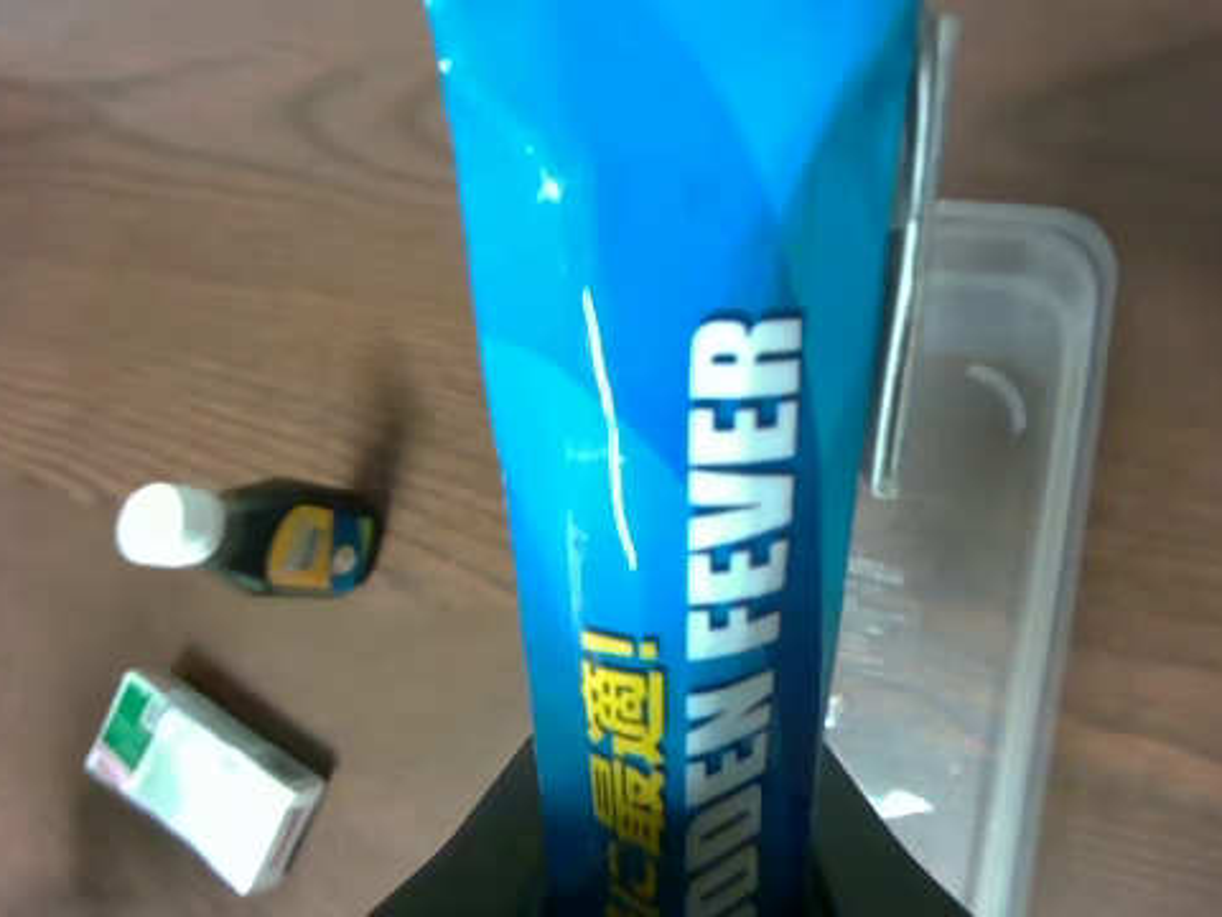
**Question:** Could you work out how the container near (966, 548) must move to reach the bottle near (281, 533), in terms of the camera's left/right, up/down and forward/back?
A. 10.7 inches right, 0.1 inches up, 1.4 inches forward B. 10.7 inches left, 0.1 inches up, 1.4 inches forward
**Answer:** B

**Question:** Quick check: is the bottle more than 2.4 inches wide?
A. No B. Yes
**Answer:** A

